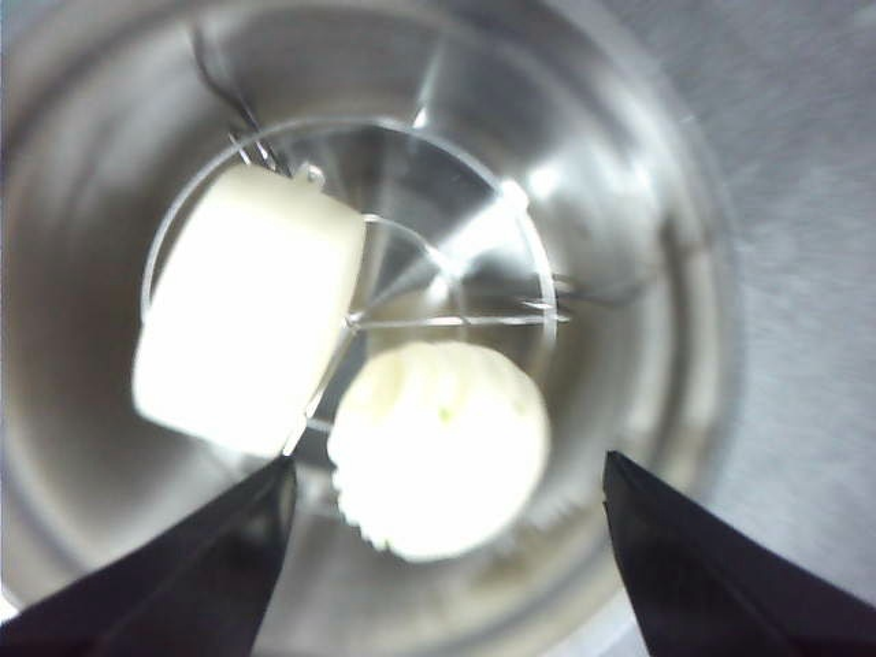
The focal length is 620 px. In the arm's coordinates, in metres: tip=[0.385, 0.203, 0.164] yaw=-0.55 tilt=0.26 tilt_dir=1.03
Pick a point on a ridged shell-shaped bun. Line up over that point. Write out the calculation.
Ridged shell-shaped bun: pixel (441, 449)
Going straight down, the gripper lands at: (452, 453)
Error right in the image ≈ -0.002 m
Error up in the image ≈ 0.001 m
Image right, in the arm's axes = (cos(yaw), sin(yaw)) = (cos(-0.55), sin(-0.55)) = (0.853, -0.523)
Image up, in the arm's axes = (-sin(yaw), cos(yaw)) = (0.523, 0.853)
Move = error right × image right + error up × image up = -0.002 × (0.853, -0.523) + 0.001 × (0.523, 0.853) = (-0.001, 0.002) m
Goal = tip + move = (0.385, 0.203) + (-0.001, 0.002) = (0.384, 0.205) m
Length of the move = √((-0.001)² + 0.002²) = 0.002 m
Lined up before the move (within 0.02 m)? 0.002 < 0.02, so yes
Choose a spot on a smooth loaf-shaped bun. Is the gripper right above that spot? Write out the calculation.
Smooth loaf-shaped bun: pixel (247, 329)
Going straight down, the gripper lands at: (452, 453)
Error right in the image ≈ -0.044 m
Error up in the image ≈ 0.027 m
Image right, in the arm's axes = (cos(yaw), sin(yaw)) = (cos(-0.55), sin(-0.55)) = (0.853, -0.523)
Image up, in the arm's axes = (-sin(yaw), cos(yaw)) = (0.523, 0.853)
Move = error right × image right + error up × image up = -0.044 × (0.853, -0.523) + 0.027 × (0.523, 0.853) = (-0.023, 0.046) m
Goal = tip + move = (0.385, 0.203) + (-0.023, 0.046) = (0.362, 0.249) m
Length of the move = √((-0.023)² + 0.046²) = 0.051 m
Lined up (within 0.02 m)? 0.051 ≥ 0.02, so no
